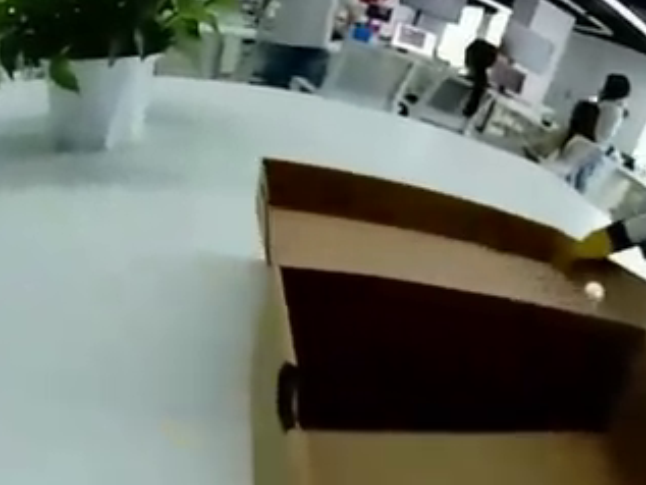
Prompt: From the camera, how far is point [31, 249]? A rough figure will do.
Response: It's 12 inches away.

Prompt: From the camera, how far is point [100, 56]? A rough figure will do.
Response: It's 17 inches away.

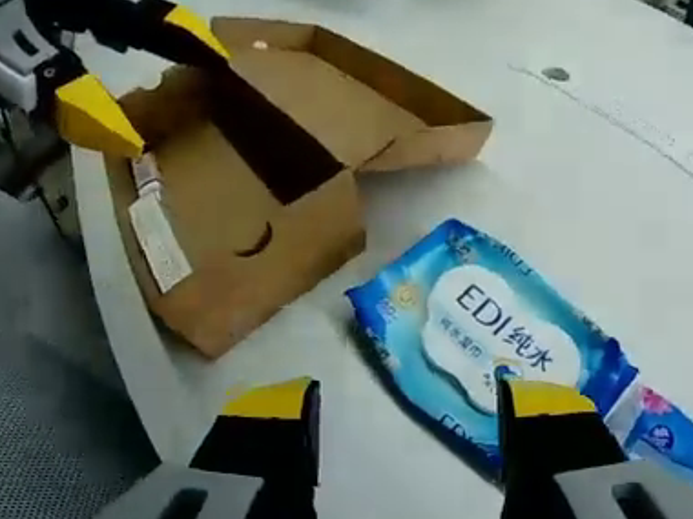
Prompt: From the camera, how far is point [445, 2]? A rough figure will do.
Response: It's 22 inches away.

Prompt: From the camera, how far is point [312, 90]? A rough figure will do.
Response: It's 14 inches away.

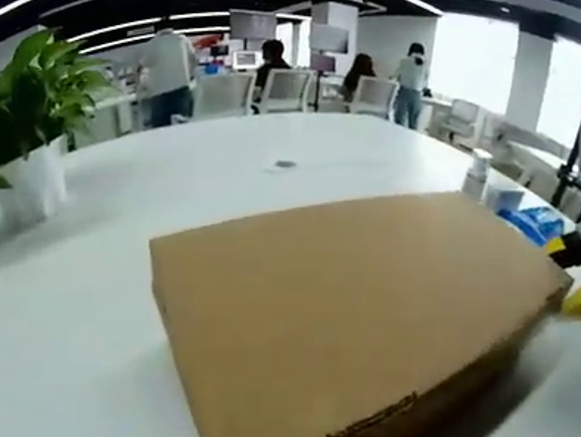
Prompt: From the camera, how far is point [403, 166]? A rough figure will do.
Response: It's 26 inches away.

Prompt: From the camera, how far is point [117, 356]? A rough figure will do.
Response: It's 8 inches away.

